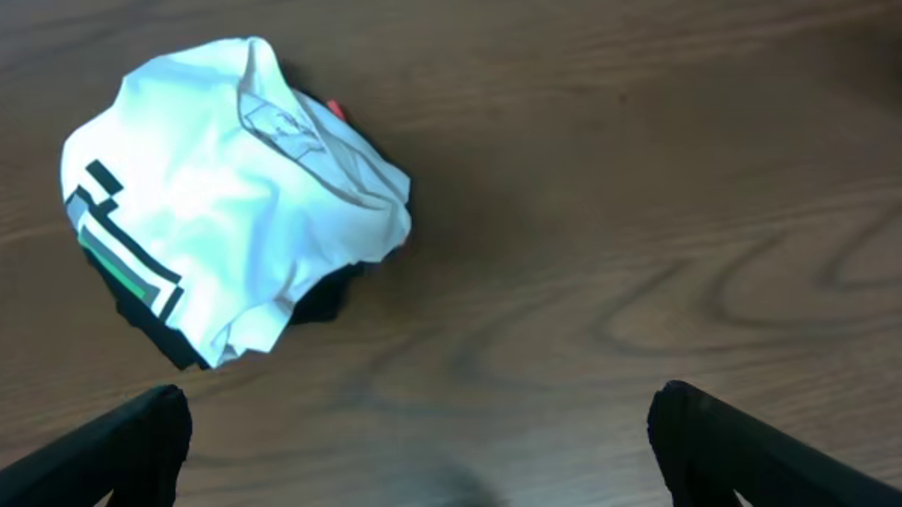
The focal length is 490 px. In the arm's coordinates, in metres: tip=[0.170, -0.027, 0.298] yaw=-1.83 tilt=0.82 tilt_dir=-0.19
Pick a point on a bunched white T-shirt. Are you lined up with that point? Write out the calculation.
Bunched white T-shirt: at (236, 203)
Going straight down, the gripper lands at: (450, 416)
Gap right in the picture ≈ -0.132 m
Gap up in the picture ≈ 0.127 m
Picture right, in the arm's axes = (cos(yaw), sin(yaw)) = (cos(-1.83), sin(-1.83)) = (-0.256, -0.967)
Picture up, in the arm's axes = (-sin(yaw), cos(yaw)) = (0.967, -0.256)
Move = gap right × picture right + gap up × picture up = -0.132 × (-0.256, -0.967) + 0.127 × (0.967, -0.256) = (0.157, 0.095) m
Goal = tip + move = (0.170, -0.027) + (0.157, 0.095) = (0.327, 0.068) m
Length of the move = √(0.157² + 0.095²) = 0.184 m
Lined up (within 0.02 m)? 0.184 ≥ 0.02, so no
